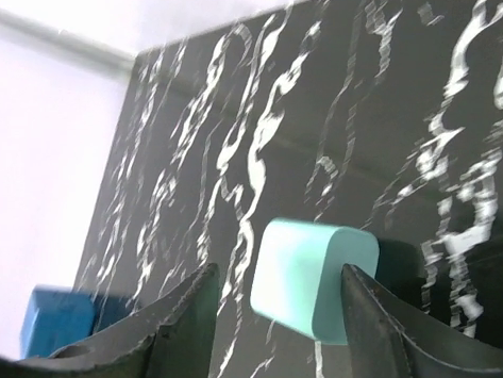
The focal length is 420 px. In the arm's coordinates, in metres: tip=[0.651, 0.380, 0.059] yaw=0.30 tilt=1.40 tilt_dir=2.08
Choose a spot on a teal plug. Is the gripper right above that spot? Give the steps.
Teal plug: at (312, 278)
Where the gripper would land: (302, 278)
Gap right in the picture ≈ 0.005 m
Gap up in the picture ≈ -0.001 m
Picture right, in the arm's axes = (cos(yaw), sin(yaw)) = (cos(0.30), sin(0.30)) = (0.955, 0.296)
Picture up, in the arm's axes = (-sin(yaw), cos(yaw)) = (-0.296, 0.955)
Move = gap right × picture right + gap up × picture up = 0.005 × (0.955, 0.296) + (-0.001) × (-0.296, 0.955) = (0.005, 0.001) m
New position = tip + move = (0.651, 0.380) + (0.005, 0.001) = (0.656, 0.381) m
Distance to move = √(0.005² + 0.001²) = 0.005 m
Lined up (within 0.02 m)? 0.005 < 0.02, so yes
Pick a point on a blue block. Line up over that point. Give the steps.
Blue block: at (56, 322)
Where the gripper would land: (302, 278)
Gap right in the picture ≈ -0.369 m
Gap up in the picture ≈ 0.038 m, ignoring height (the point only appears below the landing spot because of the viewpoint)
Picture right, in the arm's axes = (cos(yaw), sin(yaw)) = (cos(0.30), sin(0.30)) = (0.955, 0.296)
Picture up, in the arm's axes = (-sin(yaw), cos(yaw)) = (-0.296, 0.955)
Move = gap right × picture right + gap up × picture up = -0.369 × (0.955, 0.296) + 0.038 × (-0.296, 0.955) = (-0.364, -0.073) m
New position = tip + move = (0.651, 0.380) + (-0.364, -0.073) = (0.287, 0.307) m
Distance to move = √((-0.364)² + (-0.073)²) = 0.371 m
Lined up already (within 0.02 m)? 0.371 ≥ 0.02, so no
